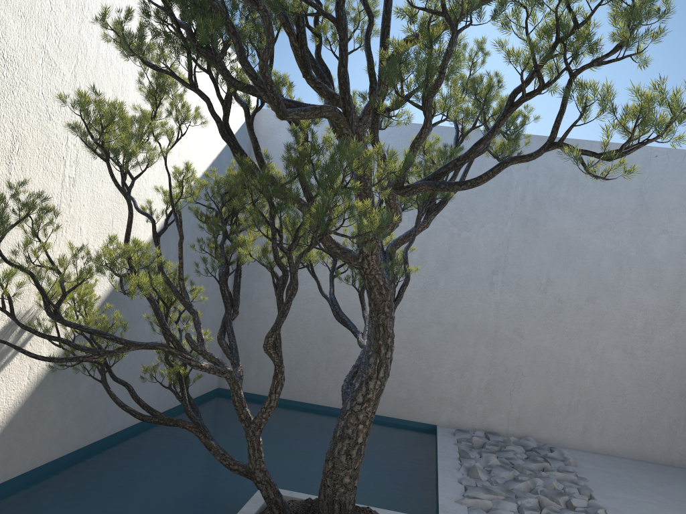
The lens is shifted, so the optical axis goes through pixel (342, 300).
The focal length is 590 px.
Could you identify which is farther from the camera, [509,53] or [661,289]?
[661,289]

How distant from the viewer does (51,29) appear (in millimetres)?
2800

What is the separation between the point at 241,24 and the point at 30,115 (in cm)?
144

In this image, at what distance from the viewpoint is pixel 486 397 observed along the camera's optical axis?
544 cm

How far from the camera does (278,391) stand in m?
2.63

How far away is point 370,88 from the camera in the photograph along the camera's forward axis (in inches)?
84.1

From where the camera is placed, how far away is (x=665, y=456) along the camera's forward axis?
5210 mm

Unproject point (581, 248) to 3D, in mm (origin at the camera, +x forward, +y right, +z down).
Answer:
(5297, 2129, -459)

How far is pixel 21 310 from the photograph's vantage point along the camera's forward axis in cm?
287

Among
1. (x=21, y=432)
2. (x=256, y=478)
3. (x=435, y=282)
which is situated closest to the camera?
(x=256, y=478)

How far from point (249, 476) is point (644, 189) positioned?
4.33 meters

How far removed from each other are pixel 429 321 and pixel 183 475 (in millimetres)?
2800

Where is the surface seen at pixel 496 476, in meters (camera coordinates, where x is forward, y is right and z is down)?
(4.09, 1.06, 1.22)

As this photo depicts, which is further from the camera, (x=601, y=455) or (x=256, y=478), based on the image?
(x=601, y=455)

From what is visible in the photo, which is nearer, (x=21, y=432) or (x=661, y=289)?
(x=21, y=432)

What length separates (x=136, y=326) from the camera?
4026 mm

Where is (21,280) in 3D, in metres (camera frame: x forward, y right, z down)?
(2.84, -1.54, -0.10)

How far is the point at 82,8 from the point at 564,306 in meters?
4.33

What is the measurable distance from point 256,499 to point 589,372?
3.44 m

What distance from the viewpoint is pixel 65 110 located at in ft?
9.77

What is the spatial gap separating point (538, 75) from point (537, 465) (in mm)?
3487

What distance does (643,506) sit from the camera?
3.95m

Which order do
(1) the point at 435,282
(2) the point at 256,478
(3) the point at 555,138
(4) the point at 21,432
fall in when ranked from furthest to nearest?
(1) the point at 435,282, (4) the point at 21,432, (2) the point at 256,478, (3) the point at 555,138
